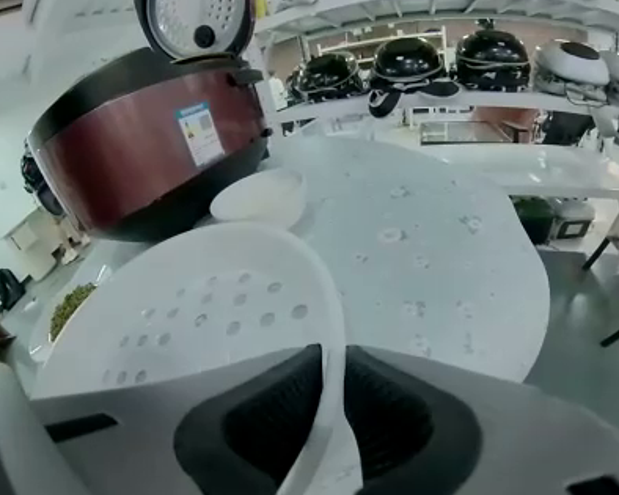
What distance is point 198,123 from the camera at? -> 23.5 centimeters
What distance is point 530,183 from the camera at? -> 79.8 centimeters
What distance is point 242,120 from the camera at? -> 29.5 centimeters
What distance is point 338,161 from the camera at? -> 35.9 centimeters
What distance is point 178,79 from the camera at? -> 19.8 centimeters
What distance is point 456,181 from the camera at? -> 24.7 centimeters
